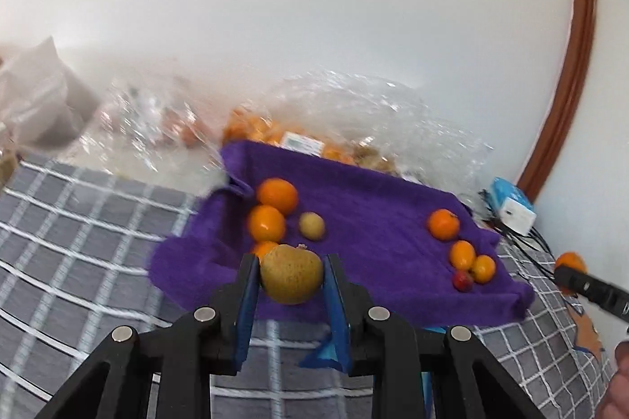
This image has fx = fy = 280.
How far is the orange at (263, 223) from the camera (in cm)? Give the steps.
Real size: about 3.2 cm
Endpoints: (247, 223), (284, 223)
Size in pixels = 284 - 247 = 37 px
Depth = focal length * real size / size in pixels = 280 * 3.2 / 37 = 24.2 cm
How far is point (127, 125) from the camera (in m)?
0.273
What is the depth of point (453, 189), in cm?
45.9
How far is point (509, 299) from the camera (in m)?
0.205
